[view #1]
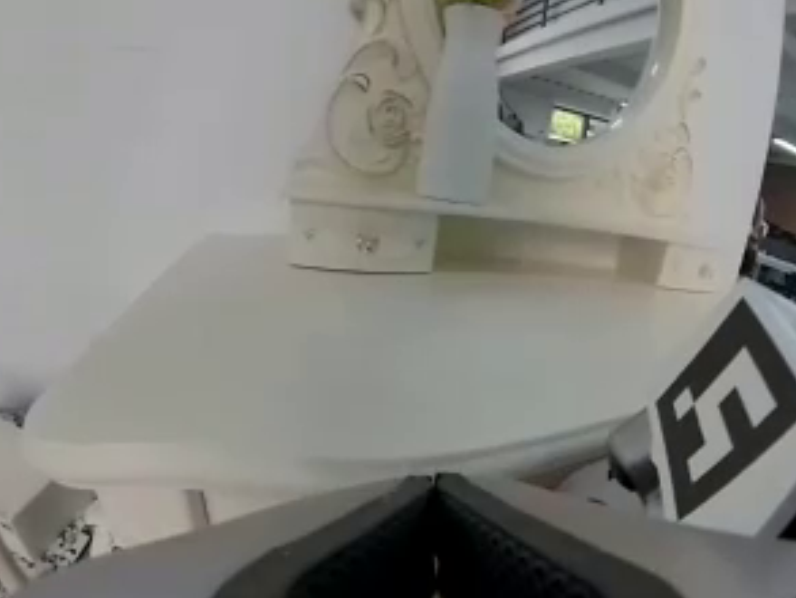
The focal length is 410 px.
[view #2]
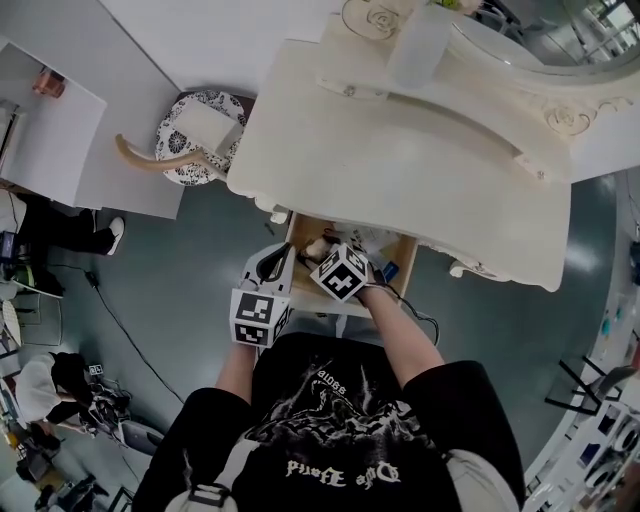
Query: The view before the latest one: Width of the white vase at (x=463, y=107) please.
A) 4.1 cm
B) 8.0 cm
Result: B)
